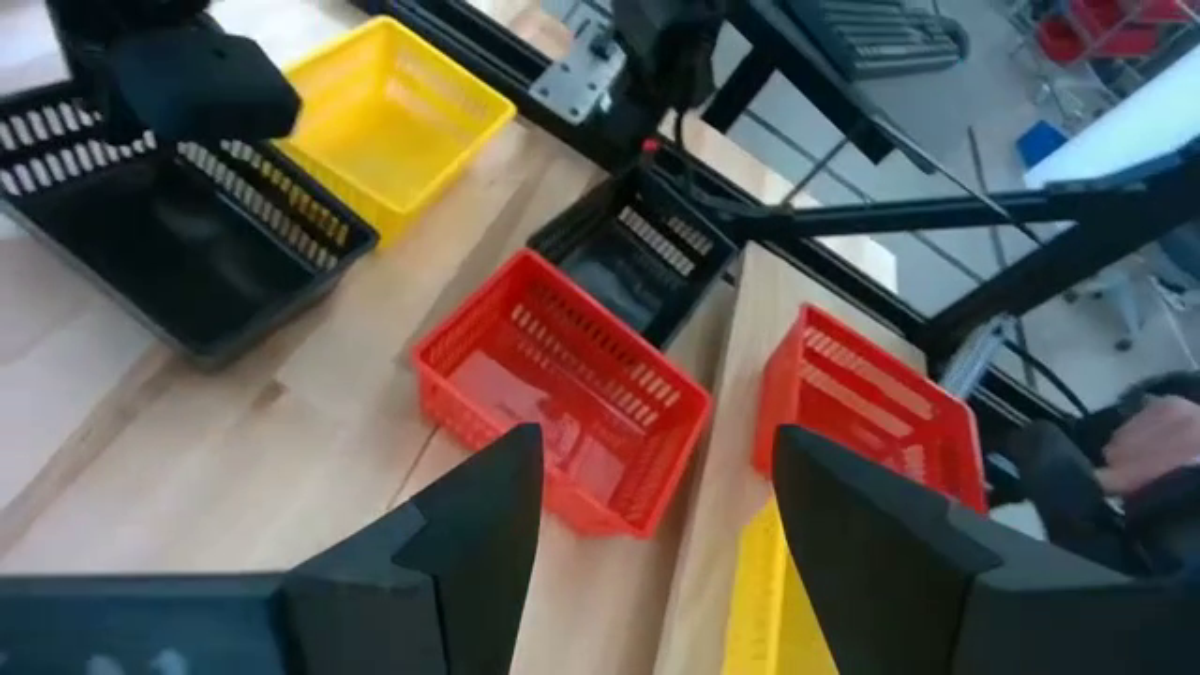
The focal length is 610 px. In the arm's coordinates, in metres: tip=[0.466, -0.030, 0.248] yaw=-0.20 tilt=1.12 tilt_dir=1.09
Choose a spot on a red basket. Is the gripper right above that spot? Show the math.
Red basket: pixel (559, 390)
Where the gripper would land: below the picture
Gap right in the picture ≈ 0.076 m
Gap up in the picture ≈ 0.176 m
Picture right, in the arm's axes = (cos(yaw), sin(yaw)) = (cos(-0.20), sin(-0.20)) = (0.980, -0.199)
Picture up, in the arm's axes = (-sin(yaw), cos(yaw)) = (0.199, 0.980)
Move = gap right * picture right + gap up * picture up = 0.076 * (0.980, -0.199) + 0.176 * (0.199, 0.980) = (0.110, 0.157) m
Goal = tip + move = (0.466, -0.030) + (0.110, 0.157) = (0.576, 0.127) m
Distance to move = sqrt(0.110^2 + 0.157^2) = 0.192 m
Lined up (within 0.02 m)? 0.192 >= 0.02, so no
